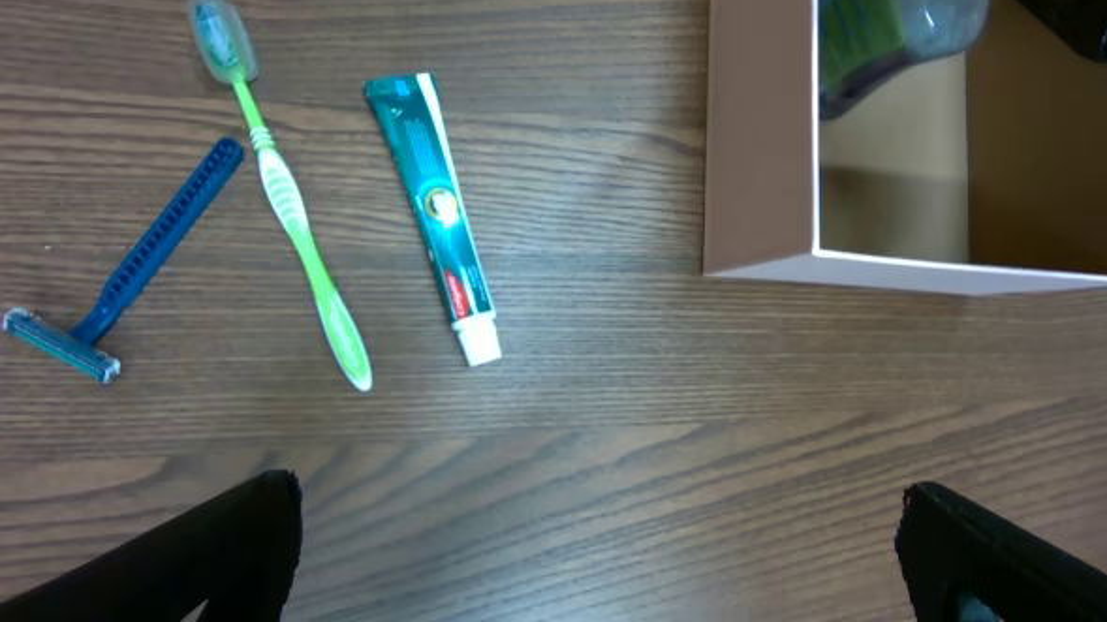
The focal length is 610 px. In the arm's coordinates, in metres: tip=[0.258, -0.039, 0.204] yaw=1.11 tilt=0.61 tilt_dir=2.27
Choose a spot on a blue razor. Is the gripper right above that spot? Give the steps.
Blue razor: pixel (68, 346)
Where the gripper would land: (483, 392)
Gap right in the picture ~ -0.165 m
Gap up in the picture ~ 0.020 m
Picture right, in the arm's axes = (cos(yaw), sin(yaw)) = (cos(1.11), sin(1.11)) = (0.445, 0.896)
Picture up, in the arm's axes = (-sin(yaw), cos(yaw)) = (-0.896, 0.445)
Move = gap right * picture right + gap up * picture up = -0.165 * (0.445, 0.896) + 0.020 * (-0.896, 0.445) = (-0.091, -0.139) m
Goal = tip + move = (0.258, -0.039) + (-0.091, -0.139) = (0.167, -0.178) m
Distance to move = sqrt((-0.091)**2 + (-0.139)**2) = 0.166 m
Lined up (within 0.02 m)? 0.166 >= 0.02, so no
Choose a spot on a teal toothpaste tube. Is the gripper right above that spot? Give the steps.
Teal toothpaste tube: pixel (403, 96)
Where the gripper would land: (483, 392)
Gap right in the picture ~ -0.043 m
Gap up in the picture ~ 0.141 m
Picture right, in the arm's axes = (cos(yaw), sin(yaw)) = (cos(1.11), sin(1.11)) = (0.445, 0.896)
Picture up, in the arm's axes = (-sin(yaw), cos(yaw)) = (-0.896, 0.445)
Move = gap right * picture right + gap up * picture up = -0.043 * (0.445, 0.896) + 0.141 * (-0.896, 0.445) = (-0.145, 0.024) m
Goal = tip + move = (0.258, -0.039) + (-0.145, 0.024) = (0.113, -0.015) m
Distance to move = sqrt((-0.145)**2 + 0.024**2) = 0.147 m
Lined up (within 0.02 m)? 0.147 >= 0.02, so no
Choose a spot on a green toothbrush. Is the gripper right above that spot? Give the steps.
Green toothbrush: pixel (222, 42)
Where the gripper would land: (483, 392)
Gap right in the picture ~ -0.118 m
Gap up in the picture ~ 0.151 m
Picture right, in the arm's axes = (cos(yaw), sin(yaw)) = (cos(1.11), sin(1.11)) = (0.445, 0.896)
Picture up, in the arm's axes = (-sin(yaw), cos(yaw)) = (-0.896, 0.445)
Move = gap right * picture right + gap up * picture up = -0.118 * (0.445, 0.896) + 0.151 * (-0.896, 0.445) = (-0.188, -0.039) m
Goal = tip + move = (0.258, -0.039) + (-0.188, -0.039) = (0.070, -0.078) m
Distance to move = sqrt((-0.188)**2 + (-0.039)**2) = 0.192 m
Lined up (within 0.02 m)? 0.192 >= 0.02, so no
